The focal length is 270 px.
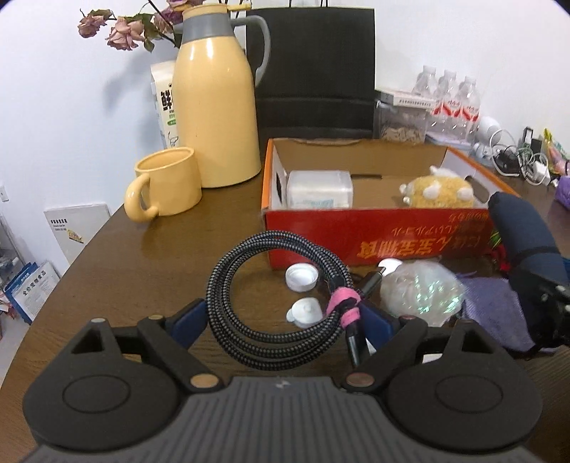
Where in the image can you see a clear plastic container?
(320, 189)

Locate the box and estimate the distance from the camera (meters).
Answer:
(374,232), 0.232 meters

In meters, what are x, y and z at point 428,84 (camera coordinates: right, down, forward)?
(0.343, -0.361, 0.484)

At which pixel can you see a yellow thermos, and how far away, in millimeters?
[217, 107], 355 millimeters

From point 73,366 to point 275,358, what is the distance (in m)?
0.096

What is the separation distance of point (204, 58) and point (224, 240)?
0.892 feet

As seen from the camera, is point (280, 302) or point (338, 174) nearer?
point (280, 302)

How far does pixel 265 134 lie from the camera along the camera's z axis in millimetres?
516

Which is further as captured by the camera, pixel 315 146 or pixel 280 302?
pixel 315 146

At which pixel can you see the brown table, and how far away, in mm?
[135,263], 282 mm

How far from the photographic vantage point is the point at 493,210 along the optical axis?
0.170 m

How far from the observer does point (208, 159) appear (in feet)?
1.290

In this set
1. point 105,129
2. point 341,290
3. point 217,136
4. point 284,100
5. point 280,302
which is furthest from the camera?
point 105,129

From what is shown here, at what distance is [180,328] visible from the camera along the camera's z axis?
11.0 centimetres

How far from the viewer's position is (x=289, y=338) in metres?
0.133

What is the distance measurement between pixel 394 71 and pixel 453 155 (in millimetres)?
281

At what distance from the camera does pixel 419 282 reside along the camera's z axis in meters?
0.165

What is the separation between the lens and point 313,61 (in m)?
0.427

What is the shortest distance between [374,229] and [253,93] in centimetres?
30.7

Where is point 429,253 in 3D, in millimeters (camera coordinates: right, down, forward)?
(156, 16, 253)

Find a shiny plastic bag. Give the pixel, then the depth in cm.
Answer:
(420,289), 16.3 cm

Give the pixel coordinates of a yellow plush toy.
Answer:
(440, 192)

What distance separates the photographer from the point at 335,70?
0.432m
